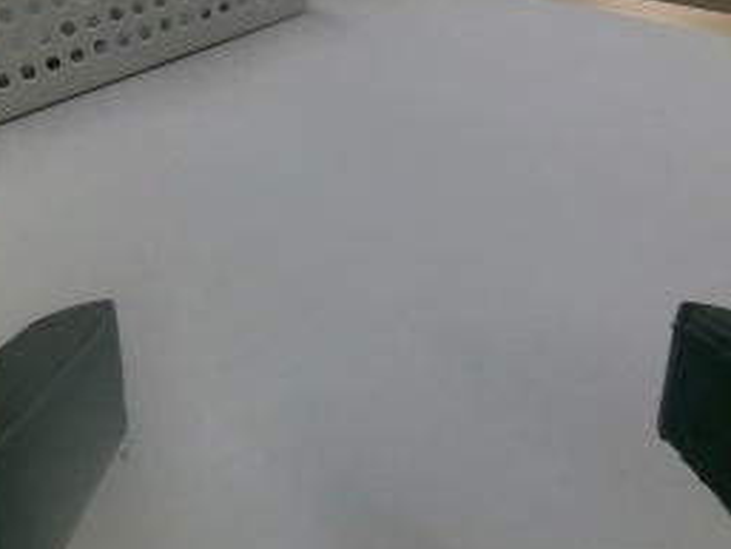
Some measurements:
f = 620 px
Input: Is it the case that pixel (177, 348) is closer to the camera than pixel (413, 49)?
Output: Yes
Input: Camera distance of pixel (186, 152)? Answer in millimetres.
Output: That's 308mm.
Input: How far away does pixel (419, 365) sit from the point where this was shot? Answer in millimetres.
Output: About 197mm.
